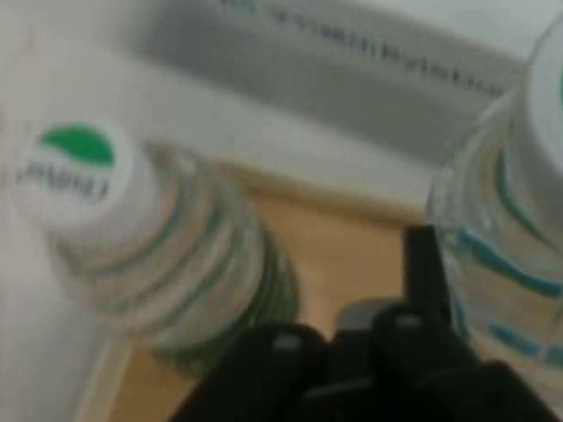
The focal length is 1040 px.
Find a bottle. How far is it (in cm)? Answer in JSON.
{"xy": [160, 247], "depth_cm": 27.8}
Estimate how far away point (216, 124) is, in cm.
45.8
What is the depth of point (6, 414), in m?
0.42
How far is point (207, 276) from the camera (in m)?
0.30
